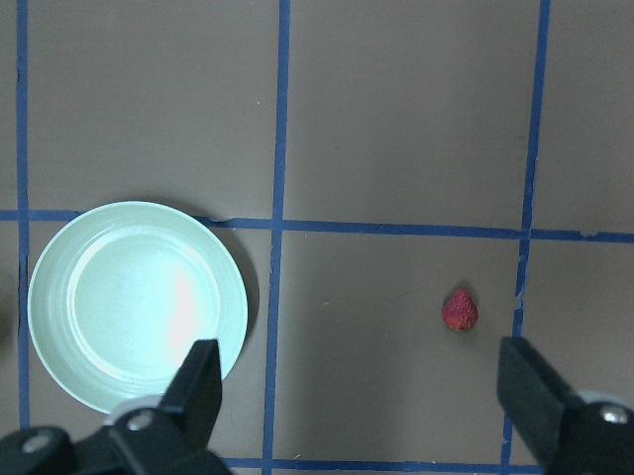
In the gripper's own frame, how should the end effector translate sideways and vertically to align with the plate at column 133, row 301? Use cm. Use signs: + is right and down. (-19.9, 8.0)
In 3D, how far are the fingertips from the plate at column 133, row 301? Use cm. 33.9
